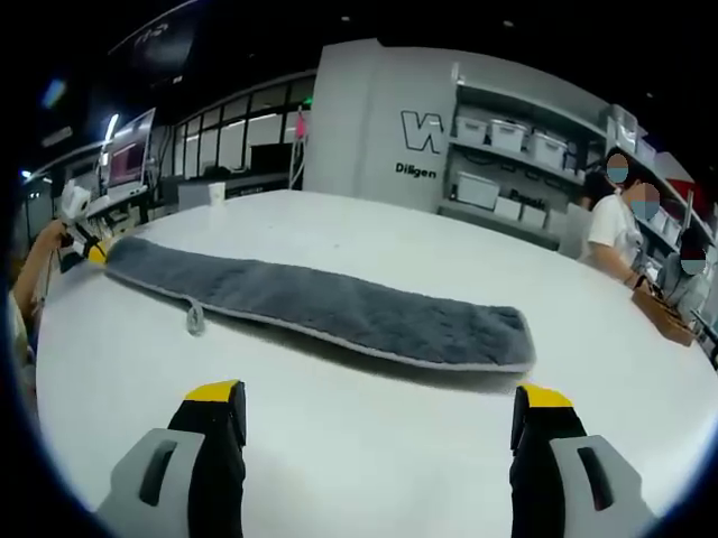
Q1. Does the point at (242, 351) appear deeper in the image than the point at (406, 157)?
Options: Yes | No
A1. No

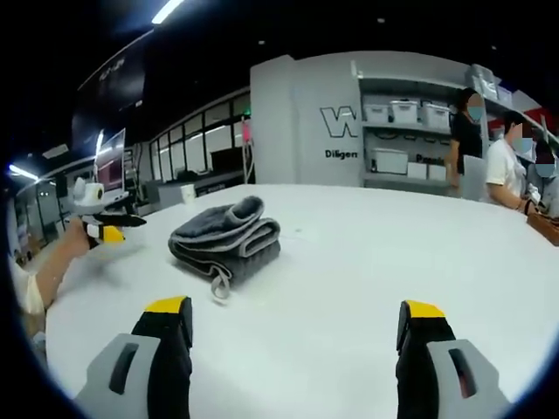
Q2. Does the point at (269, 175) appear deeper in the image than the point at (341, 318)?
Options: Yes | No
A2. Yes

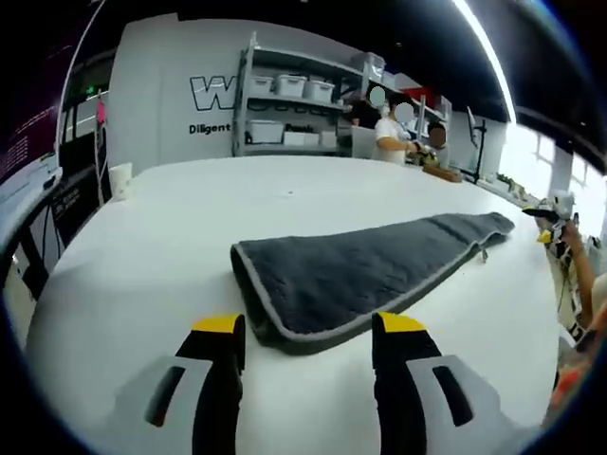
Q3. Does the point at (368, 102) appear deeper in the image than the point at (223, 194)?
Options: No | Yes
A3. Yes

